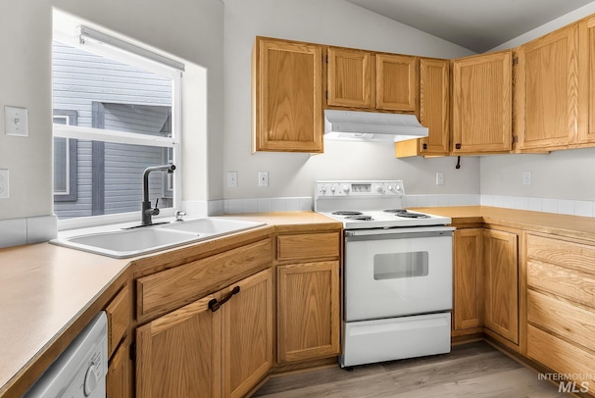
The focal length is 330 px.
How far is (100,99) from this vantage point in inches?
72.6

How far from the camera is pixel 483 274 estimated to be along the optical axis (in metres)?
2.27

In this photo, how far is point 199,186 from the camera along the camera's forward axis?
90.7 inches

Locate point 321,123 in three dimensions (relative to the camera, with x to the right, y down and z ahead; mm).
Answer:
(160, -514, 2242)

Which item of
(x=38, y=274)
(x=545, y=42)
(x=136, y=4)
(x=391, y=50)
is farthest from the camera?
(x=391, y=50)

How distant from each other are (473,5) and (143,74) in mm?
2304

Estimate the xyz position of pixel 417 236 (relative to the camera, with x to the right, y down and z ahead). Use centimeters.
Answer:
(76, 24, 209)

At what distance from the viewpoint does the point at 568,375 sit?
5.59ft

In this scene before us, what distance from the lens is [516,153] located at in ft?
7.85

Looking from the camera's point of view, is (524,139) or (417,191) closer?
(524,139)

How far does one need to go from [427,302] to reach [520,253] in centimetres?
63

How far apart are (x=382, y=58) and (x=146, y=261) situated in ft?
6.76

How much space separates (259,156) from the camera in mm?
2526

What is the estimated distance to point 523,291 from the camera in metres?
1.97

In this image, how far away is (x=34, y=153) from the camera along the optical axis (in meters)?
1.39

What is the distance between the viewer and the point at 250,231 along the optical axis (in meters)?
1.67

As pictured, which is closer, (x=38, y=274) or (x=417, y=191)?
(x=38, y=274)

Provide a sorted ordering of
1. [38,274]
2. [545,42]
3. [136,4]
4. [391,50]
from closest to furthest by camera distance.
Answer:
[38,274], [136,4], [545,42], [391,50]

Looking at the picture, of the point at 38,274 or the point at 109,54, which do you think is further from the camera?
the point at 109,54

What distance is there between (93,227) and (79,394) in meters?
1.36

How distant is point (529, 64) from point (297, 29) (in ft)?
5.48

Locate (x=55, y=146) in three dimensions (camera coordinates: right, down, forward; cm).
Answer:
(-121, -26, 167)

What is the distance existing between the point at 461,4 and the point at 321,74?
1154 millimetres
